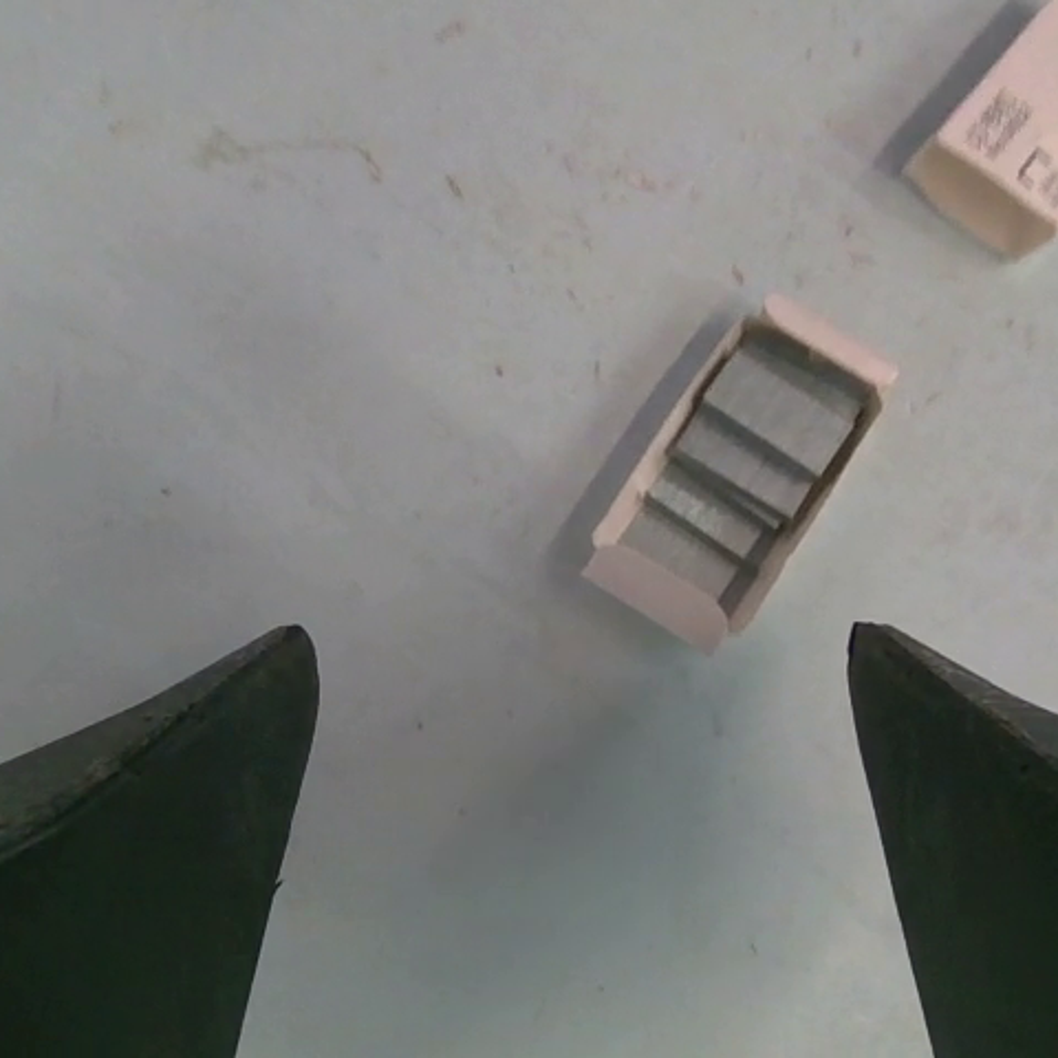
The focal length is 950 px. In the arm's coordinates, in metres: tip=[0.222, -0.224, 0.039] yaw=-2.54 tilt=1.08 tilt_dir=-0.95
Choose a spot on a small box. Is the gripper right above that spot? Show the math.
Small box: at (1003, 170)
Going straight down, the gripper lands at: (589, 659)
Gap right in the image: about 0.079 m
Gap up in the image: about 0.091 m
Image right, in the arm's axes = (cos(yaw), sin(yaw)) = (cos(-2.54), sin(-2.54)) = (-0.824, -0.566)
Image up, in the arm's axes = (-sin(yaw), cos(yaw)) = (0.566, -0.824)
Move = gap right * image right + gap up * image up = 0.079 * (-0.824, -0.566) + 0.091 * (0.566, -0.824) = (-0.014, -0.120) m
New position = tip + move = (0.222, -0.224) + (-0.014, -0.120) = (0.208, -0.344) m
Distance to move = sqrt((-0.014)^2 + (-0.120)^2) = 0.121 m
Lined up (within 0.02 m)? 0.121 >= 0.02, so no
